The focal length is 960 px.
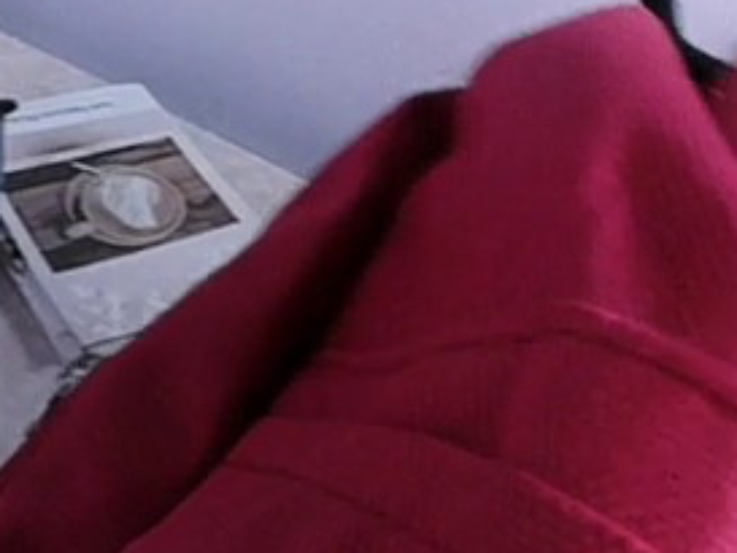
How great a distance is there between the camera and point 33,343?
0.524 metres

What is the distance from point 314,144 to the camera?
80.6 cm

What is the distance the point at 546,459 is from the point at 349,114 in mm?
711

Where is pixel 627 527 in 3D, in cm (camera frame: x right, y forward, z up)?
(2.3, 7.9, -2.1)

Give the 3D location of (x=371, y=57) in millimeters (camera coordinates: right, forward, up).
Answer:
(4, 747, 174)

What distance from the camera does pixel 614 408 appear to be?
0.087m

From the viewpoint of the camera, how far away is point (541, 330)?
0.096m

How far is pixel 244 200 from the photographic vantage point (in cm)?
69.1

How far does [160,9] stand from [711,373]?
76.2 centimetres

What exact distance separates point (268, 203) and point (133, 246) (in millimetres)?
153

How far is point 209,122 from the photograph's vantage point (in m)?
0.826

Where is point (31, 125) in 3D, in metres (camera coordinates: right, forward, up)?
(-0.226, 0.613, 0.105)

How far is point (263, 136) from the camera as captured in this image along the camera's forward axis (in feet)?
2.681

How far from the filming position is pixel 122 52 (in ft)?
2.672

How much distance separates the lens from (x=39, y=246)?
540 mm
